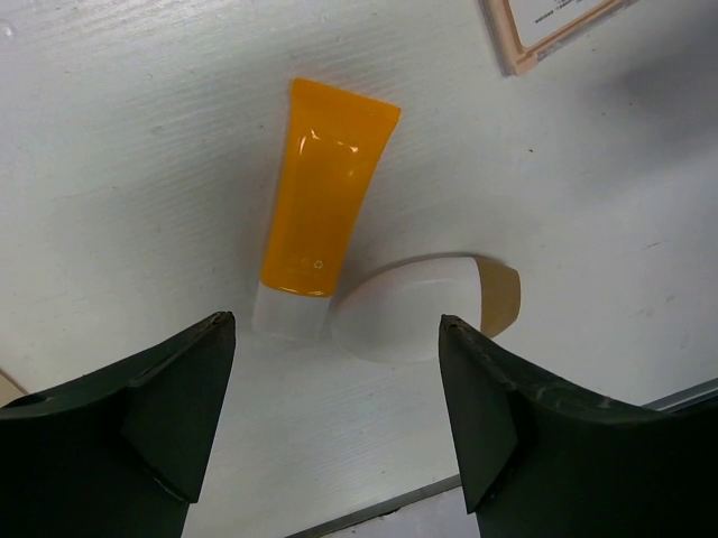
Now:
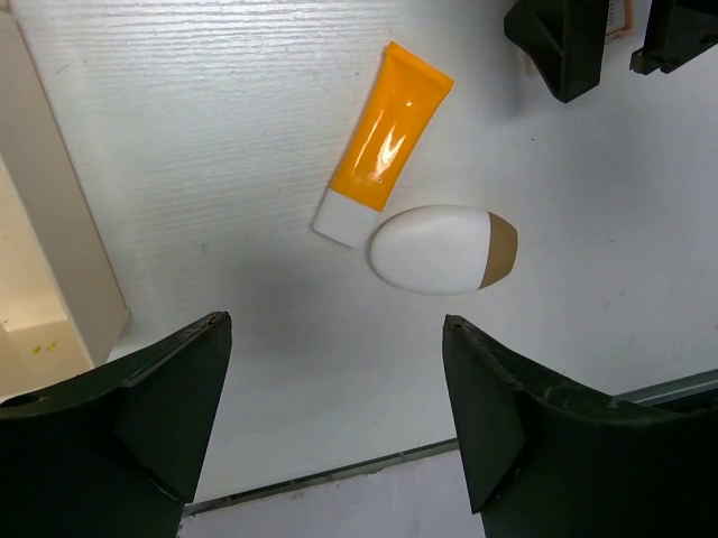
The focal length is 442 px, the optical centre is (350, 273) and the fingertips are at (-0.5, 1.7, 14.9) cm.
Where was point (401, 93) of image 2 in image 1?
[325, 143]
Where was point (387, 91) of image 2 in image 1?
[305, 145]
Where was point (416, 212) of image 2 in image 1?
[384, 276]
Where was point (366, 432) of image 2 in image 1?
[373, 480]
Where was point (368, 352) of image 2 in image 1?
[358, 416]
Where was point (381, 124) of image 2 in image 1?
[307, 193]
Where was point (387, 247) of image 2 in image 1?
[353, 323]
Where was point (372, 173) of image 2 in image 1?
[307, 258]
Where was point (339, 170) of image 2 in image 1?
[266, 259]
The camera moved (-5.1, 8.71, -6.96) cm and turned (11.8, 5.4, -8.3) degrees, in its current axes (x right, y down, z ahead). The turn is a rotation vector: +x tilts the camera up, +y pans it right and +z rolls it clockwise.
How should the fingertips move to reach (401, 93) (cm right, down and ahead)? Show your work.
Same point in image 1: (325, 143)
Lens distortion: small
Without the rotation = (325, 143) rotated by (-11.8, -5.4, 8.3) degrees = (297, 232)
Disparity in y = 232 - 93 = 139 px
Pixels from centre = 232 - 273 = -41 px
Depth = (focal length × move down - pixels from centre × move ahead) / disparity = (442 × 8.71 - (-41) × (-6.96)) / 139 = (3849.82 - 285.36) / 139 = 3564.46 / 139 = 25.6 cm
Right of the camera = (x - centre x) × depth / focal length = (401 - 350) × 25.6 / 442 = 3.0 cm
Down from the camera = (y - centre y) × depth / focal length = (93 - 273) × 25.6 / 442 = -10.4 cm
Offset = (right, down, depth) - fingertips = (3.0, -10.4, 25.6) - (-0.5, 1.7, 14.9) = (3.5, -12.1, 10.7) cm
Is that point where the fingertips would close? no
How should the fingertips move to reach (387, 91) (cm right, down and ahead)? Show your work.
Same point in image 1: (305, 145)
Lens distortion: small
Without the rotation = (305, 145) rotated by (-11.8, -5.4, 8.3) degrees = (277, 230)
Disparity in y = 230 - 91 = 139 px
Pixels from centre = 230 - 273 = -43 px
Depth = (focal length × move down - pixels from centre × move ahead) / disparity = (442 × 8.71 - (-43) × (-6.96)) / 139 = (3849.82 - 299.28) / 139 = 3550.54 / 139 = 25.5 cm
Right of the camera = (x - centre x) × depth / focal length = (387 - 350) × 25.5 / 442 = 2.1 cm
Down from the camera = (y - centre y) × depth / focal length = (91 - 273) × 25.5 / 442 = -10.5 cm
Offset = (right, down, depth) - fingertips = (2.1, -10.5, 25.5) - (-0.5, 1.7, 14.9) = (2.6, -12.2, 10.6) cm
Is that point where the fingertips would close? no
